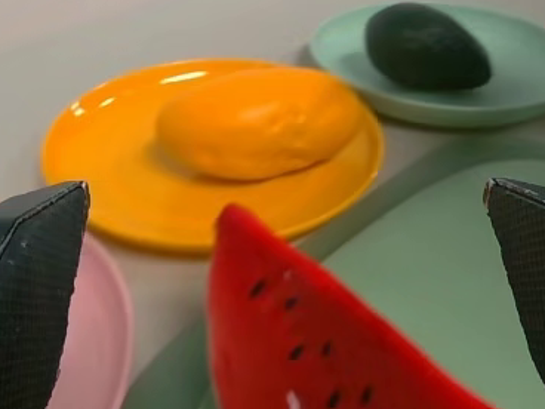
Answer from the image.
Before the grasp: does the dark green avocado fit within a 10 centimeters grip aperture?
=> Yes.
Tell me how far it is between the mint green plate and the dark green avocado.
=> 10.1 centimeters.
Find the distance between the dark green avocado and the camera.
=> 38.0 centimeters.
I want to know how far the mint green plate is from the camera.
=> 42.3 centimeters.
